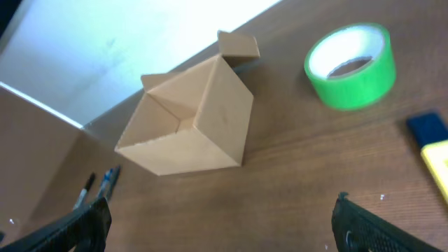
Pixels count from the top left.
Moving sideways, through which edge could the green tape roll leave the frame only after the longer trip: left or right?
Left.

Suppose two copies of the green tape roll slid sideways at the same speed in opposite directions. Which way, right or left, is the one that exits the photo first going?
Right.

